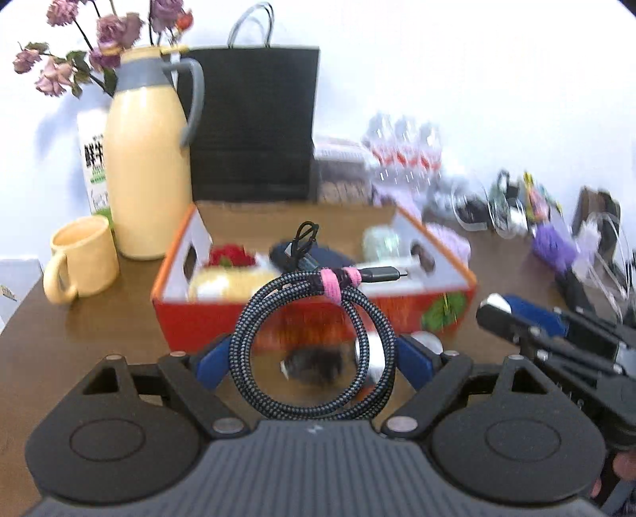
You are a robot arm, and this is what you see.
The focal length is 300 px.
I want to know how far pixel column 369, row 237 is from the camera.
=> I'd estimate 41.3 centimeters.
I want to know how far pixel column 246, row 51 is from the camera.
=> I'd estimate 40.4 centimeters.
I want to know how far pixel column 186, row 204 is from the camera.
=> I'd estimate 41.5 centimeters.
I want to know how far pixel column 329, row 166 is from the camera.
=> I'd estimate 51.2 centimeters.
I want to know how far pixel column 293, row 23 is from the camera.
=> I'd estimate 45.8 centimeters.
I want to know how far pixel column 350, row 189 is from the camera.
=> I'd estimate 54.5 centimeters.
